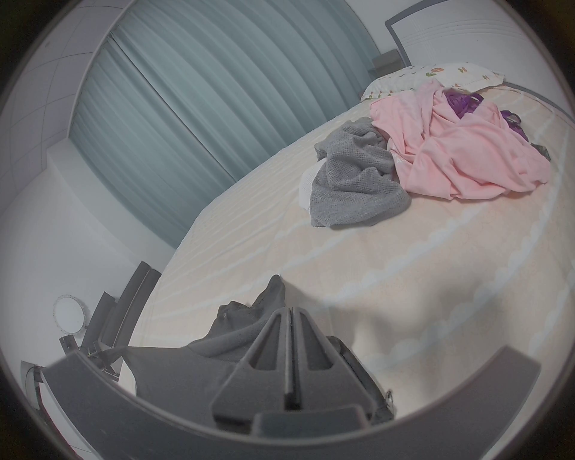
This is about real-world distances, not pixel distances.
The spot at column 198, row 236 from the spot at column 272, row 277, distance? Reply in plain English. Answer: Approximately 678 millimeters.
The spot at column 203, row 108 from the spot at column 193, row 318, distance? Reply in plain English. Answer: Approximately 1507 millimeters.
The spot at column 213, row 150 from the spot at column 397, row 285, distance? Reply in plain English. Answer: Approximately 1571 millimeters.
distance camera the spot at column 200, row 264
Reply in plain English. Answer: Approximately 451 millimeters.
